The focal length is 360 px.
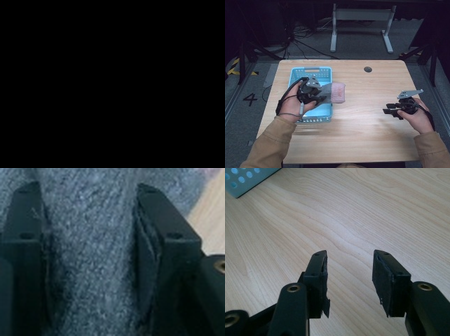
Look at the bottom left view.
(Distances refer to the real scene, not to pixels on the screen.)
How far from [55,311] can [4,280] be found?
2.6 cm

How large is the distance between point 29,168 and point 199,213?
7.93 inches

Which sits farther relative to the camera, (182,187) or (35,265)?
(182,187)

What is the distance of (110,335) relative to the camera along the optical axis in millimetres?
91

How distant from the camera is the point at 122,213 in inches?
3.73

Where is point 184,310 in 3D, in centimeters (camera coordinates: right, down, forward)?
(1.6, 1.3, 8.6)

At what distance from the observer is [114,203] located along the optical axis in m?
0.094

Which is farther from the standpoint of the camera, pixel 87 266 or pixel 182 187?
pixel 182 187

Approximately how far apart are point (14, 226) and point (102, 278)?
25 millimetres

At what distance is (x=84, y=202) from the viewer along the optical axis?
0.093m

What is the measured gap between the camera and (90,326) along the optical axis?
91 millimetres

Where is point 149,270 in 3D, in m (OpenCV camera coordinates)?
(0.008, 0.004, 0.088)

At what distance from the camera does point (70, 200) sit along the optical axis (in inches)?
3.68

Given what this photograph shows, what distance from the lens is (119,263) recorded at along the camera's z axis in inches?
3.67

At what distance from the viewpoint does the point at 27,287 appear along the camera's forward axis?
81 millimetres

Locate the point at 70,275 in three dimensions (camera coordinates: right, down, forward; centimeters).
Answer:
(-1.1, 0.6, 9.3)

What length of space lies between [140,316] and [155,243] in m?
0.021

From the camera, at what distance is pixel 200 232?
0.926 ft

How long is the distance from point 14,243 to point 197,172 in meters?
0.071

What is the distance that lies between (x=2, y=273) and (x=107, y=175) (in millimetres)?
39
